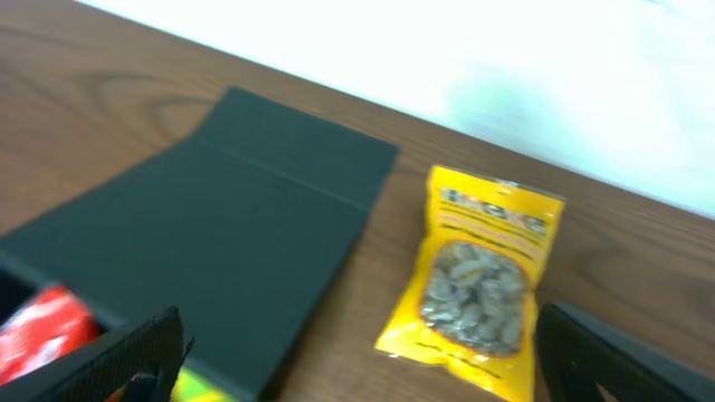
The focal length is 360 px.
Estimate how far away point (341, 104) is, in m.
0.394
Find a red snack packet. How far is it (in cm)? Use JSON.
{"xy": [50, 327], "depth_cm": 20.7}
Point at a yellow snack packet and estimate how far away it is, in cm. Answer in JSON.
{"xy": [463, 322], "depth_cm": 26.2}
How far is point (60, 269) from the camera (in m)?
0.225
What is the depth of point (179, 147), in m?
0.362
